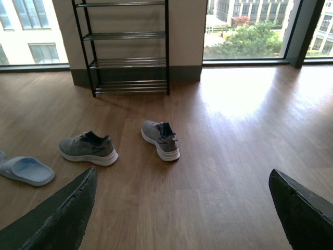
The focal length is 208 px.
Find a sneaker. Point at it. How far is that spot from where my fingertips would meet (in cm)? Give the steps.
Where the fingertips would meet: pixel (182, 174), depth ≈ 10.0 cm
Sneaker: pixel (160, 138), depth ≈ 79.6 cm
Ahead = object depth - fingertip depth = 79.6 - 10.0 = 69.6 cm
Right of the fingertips ≈ -3.1 cm
Down from the fingertips ≈ 2.1 cm
Straight-line distance = sqrt(ahead^2 + right^2 + down^2) = sqrt(69.6^2 + (-3.1)^2 + 2.1^2) = 69.7 cm
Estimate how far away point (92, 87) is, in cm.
135.6
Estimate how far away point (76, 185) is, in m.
0.083
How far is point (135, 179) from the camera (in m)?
0.757
